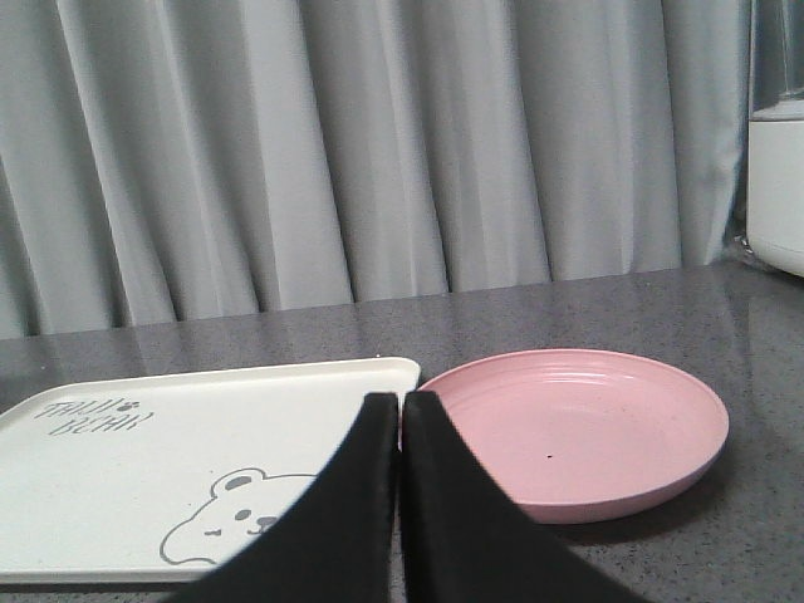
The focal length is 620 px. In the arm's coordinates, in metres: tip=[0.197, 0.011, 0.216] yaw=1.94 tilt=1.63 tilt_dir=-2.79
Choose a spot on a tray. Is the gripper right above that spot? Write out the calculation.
Tray: at (138, 480)
Spot straight below the gripper: below the picture
Offset right in the picture ~ -0.201 m
Offset up in the picture ~ 0.264 m
Picture right, in the arm's axes = (cos(yaw), sin(yaw)) = (cos(1.94), sin(1.94)) = (-0.361, 0.933)
Picture up, in the arm's axes = (-sin(yaw), cos(yaw)) = (-0.933, -0.361)
Move = offset right * picture right + offset up * picture up = -0.201 * (-0.361, 0.933) + 0.264 * (-0.933, -0.361) = (-0.174, -0.283) m
New position = tip + move = (0.197, 0.011) + (-0.174, -0.283) = (0.023, -0.272) m
Length of the move = sqrt((-0.174)**2 + (-0.283)**2) = 0.332 m
Lined up (within 0.02 m)? 0.332 >= 0.02, so no
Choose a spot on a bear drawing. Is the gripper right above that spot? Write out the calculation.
Bear drawing: at (249, 499)
Spot straight below the gripper: below the picture
Offset right in the picture ~ -0.115 m
Offset up in the picture ~ 0.221 m
Picture right, in the arm's axes = (cos(yaw), sin(yaw)) = (cos(1.94), sin(1.94)) = (-0.361, 0.933)
Picture up, in the arm's axes = (-sin(yaw), cos(yaw)) = (-0.933, -0.361)
Move = offset right * picture right + offset up * picture up = -0.115 * (-0.361, 0.933) + 0.221 * (-0.933, -0.361) = (-0.165, -0.187) m
New position = tip + move = (0.197, 0.011) + (-0.165, -0.187) = (0.032, -0.176) m
Length of the move = sqrt((-0.165)**2 + (-0.187)**2) = 0.249 m
Lined up (within 0.02 m)? 0.249 >= 0.02, so no
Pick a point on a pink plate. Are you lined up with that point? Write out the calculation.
Pink plate: at (587, 434)
Spot straight below the gripper: below the picture
Offset right in the picture ~ 0.098 m
Offset up in the picture ~ 0.240 m
Picture right, in the arm's axes = (cos(yaw), sin(yaw)) = (cos(1.94), sin(1.94)) = (-0.361, 0.933)
Picture up, in the arm's axes = (-sin(yaw), cos(yaw)) = (-0.933, -0.361)
Move = offset right * picture right + offset up * picture up = 0.098 * (-0.361, 0.933) + 0.240 * (-0.933, -0.361) = (-0.259, 0.005) m
New position = tip + move = (0.197, 0.011) + (-0.259, 0.005) = (-0.062, 0.016) m
Length of the move = sqrt((-0.259)**2 + 0.005**2) = 0.259 m
Lined up (within 0.02 m)? 0.259 >= 0.02, so no
